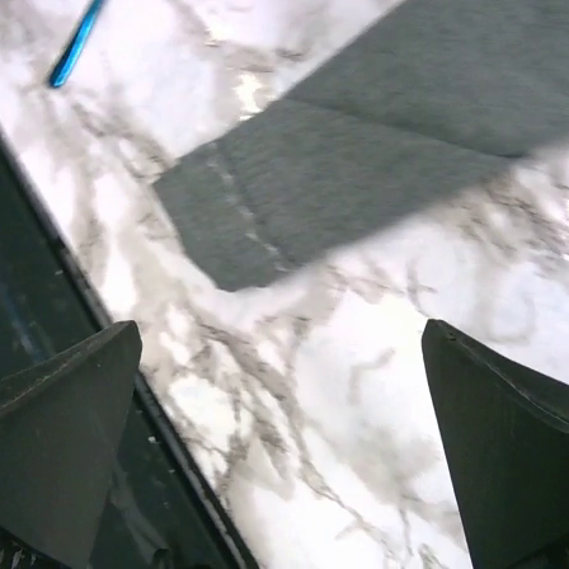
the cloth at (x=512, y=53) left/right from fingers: right: 97 mm
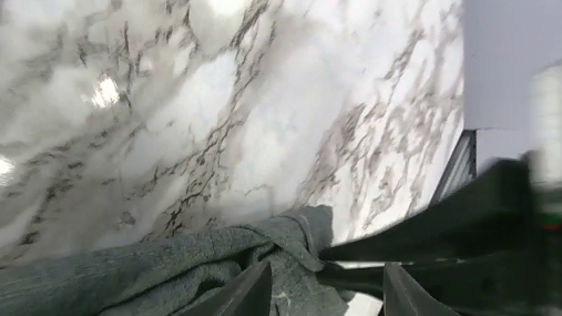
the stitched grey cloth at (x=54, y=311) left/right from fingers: left: 78 mm
